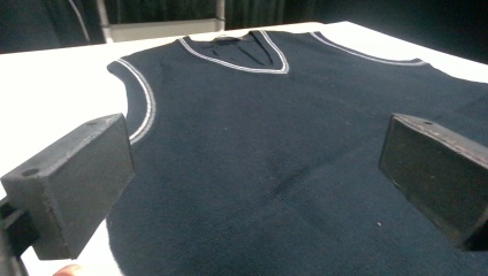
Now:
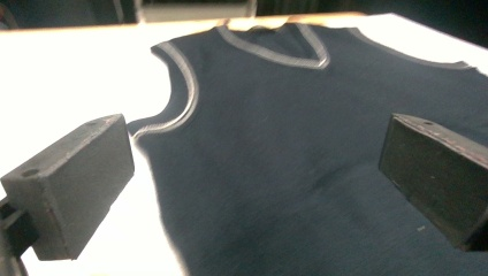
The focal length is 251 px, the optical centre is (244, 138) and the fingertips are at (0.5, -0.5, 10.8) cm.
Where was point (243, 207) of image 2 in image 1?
[199, 220]
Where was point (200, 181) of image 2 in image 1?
[155, 198]
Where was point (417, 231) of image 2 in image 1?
[376, 227]
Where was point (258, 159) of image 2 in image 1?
[217, 169]
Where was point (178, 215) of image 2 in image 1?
[130, 237]
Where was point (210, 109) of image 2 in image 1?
[168, 122]
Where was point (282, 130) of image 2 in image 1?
[243, 137]
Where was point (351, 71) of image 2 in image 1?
[313, 74]
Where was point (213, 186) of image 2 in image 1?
[169, 202]
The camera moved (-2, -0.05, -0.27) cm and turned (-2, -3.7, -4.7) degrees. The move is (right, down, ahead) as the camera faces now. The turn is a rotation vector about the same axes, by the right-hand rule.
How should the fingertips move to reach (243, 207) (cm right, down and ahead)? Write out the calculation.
Match in image 1: (199, 220)
Lens distortion: small
With the camera's turn undone = (199, 220) rotated by (2, 3.7, 4.7) degrees = (210, 206)
Parallax in x = 210 - 243 = -33 px
Pixels from centre = 210 - 244 = -34 px
Depth = (focal length · move right - pixels from centre · move ahead) / parallax = (251 · (-2) - (-34) · (-0.27)) / (-33) = (-502 - 9.18) / (-33) = -511.18 / (-33) = 15.5 cm
Right of the camera = (x - centre x) · depth / focal length = (243 - 244) · 15.5 / 251 = -0.1 cm
Down from the camera = (y - centre y) · depth / focal length = (207 - 138) · 15.5 / 251 = 4.3 cm
Offset = (right, down, depth) - fingertips = (-0.1, 4.3, 15.5) - (0.5, -0.5, 10.8) = (-0.6, 4.8, 4.7) cm
Between the fingers? no
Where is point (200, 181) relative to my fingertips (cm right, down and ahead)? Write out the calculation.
Match in image 1: (155, 198)
Lens distortion: small
With the camera's turn undone = (155, 198) rotated by (2, 3.7, 4.7) degrees = (169, 181)
Parallax in x = 169 - 200 = -31 px
Pixels from centre = 169 - 244 = -75 px
Depth = (focal length · move right - pixels from centre · move ahead) / parallax = (251 · (-2) - (-75) · (-0.27)) / (-31) = (-502 - 20.25) / (-31) = -522.25 / (-31) = 16.8 cm
Right of the camera = (x - centre x) · depth / focal length = (200 - 244) · 16.8 / 251 = -2.9 cm
Down from the camera = (y - centre y) · depth / focal length = (181 - 138) · 16.8 / 251 = 2.9 cm
Offset = (right, down, depth) - fingertips = (-2.9, 2.9, 16.8) - (0.5, -0.5, 10.8) = (-3.4, 3.4, 6.0) cm
Between the fingers? no
